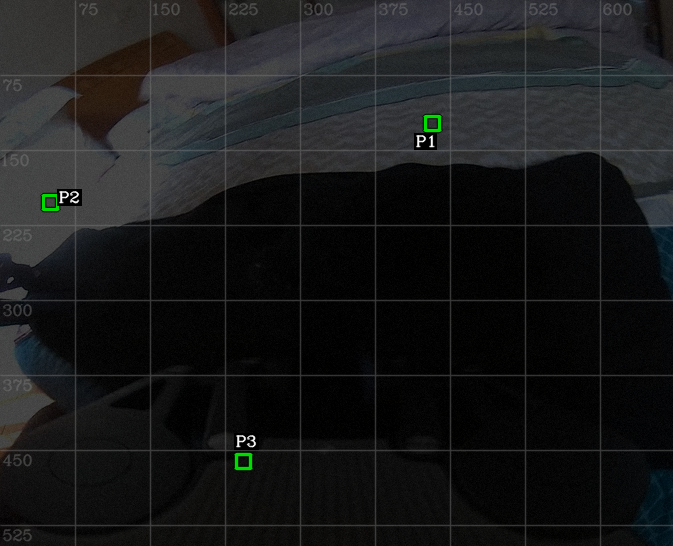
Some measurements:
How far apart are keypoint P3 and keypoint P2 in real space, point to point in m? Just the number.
0.941

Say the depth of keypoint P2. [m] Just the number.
0.612

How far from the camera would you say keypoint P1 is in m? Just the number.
0.309

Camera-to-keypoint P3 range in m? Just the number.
0.051

